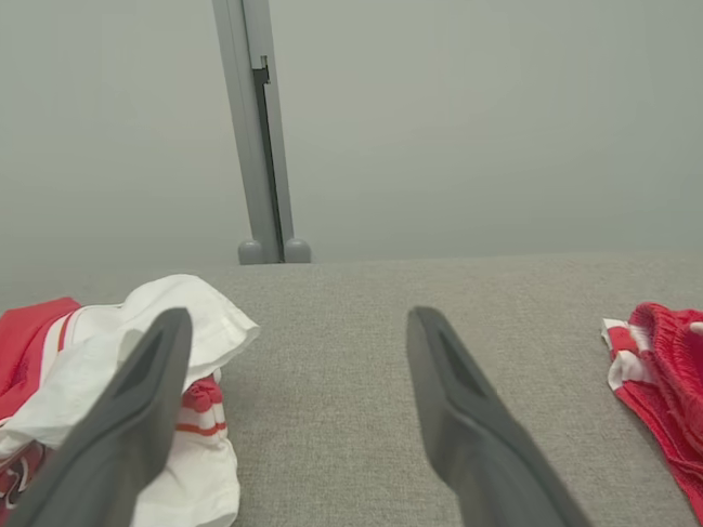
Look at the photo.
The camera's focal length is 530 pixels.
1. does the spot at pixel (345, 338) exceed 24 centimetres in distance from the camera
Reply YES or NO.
YES
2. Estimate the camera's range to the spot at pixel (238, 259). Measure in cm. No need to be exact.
roughly 83 centimetres
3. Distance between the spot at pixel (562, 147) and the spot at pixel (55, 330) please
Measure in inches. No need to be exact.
roughly 26 inches
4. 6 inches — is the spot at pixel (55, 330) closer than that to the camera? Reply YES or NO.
NO
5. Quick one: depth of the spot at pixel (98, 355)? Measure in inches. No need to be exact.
roughly 8 inches
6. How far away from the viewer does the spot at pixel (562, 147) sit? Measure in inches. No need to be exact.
roughly 29 inches
